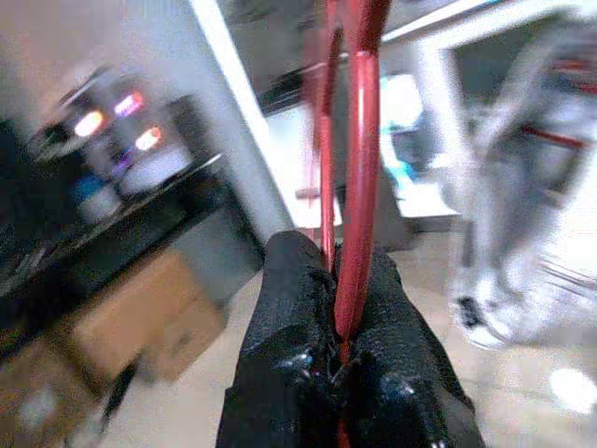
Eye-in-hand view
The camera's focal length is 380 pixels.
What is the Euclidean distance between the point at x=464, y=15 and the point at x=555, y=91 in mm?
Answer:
roughly 545 mm
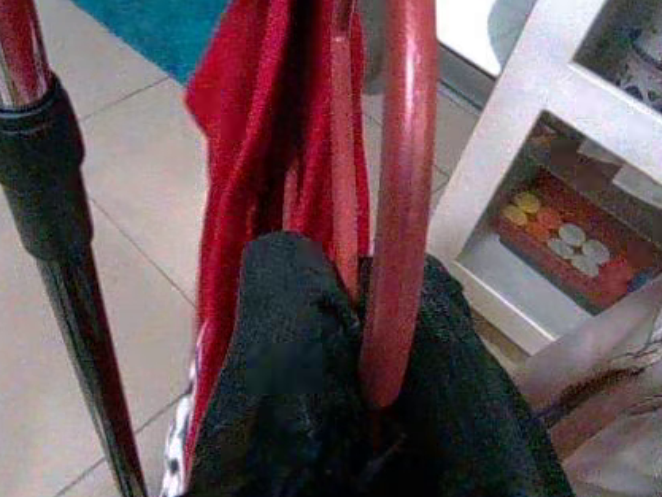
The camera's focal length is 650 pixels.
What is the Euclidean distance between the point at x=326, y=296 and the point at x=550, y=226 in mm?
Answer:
roughly 930 mm
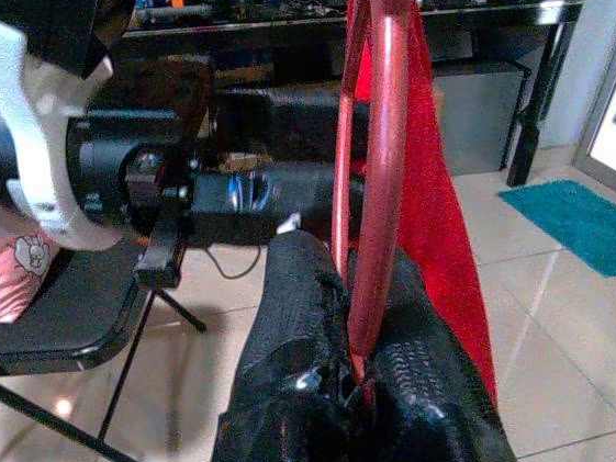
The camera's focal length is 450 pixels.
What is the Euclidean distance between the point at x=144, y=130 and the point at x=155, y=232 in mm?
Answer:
roughly 32 mm
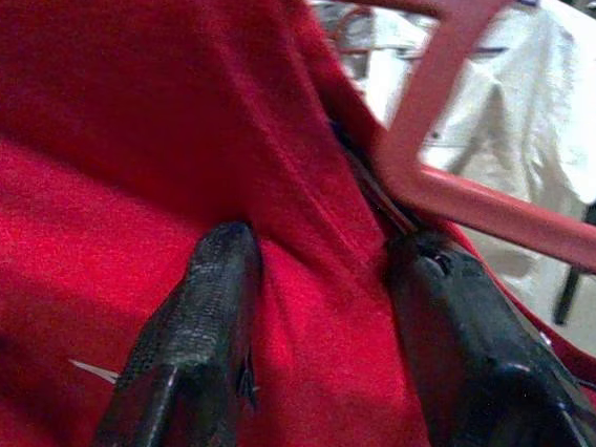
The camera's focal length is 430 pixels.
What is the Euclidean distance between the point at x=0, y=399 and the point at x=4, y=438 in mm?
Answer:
roughly 11 mm
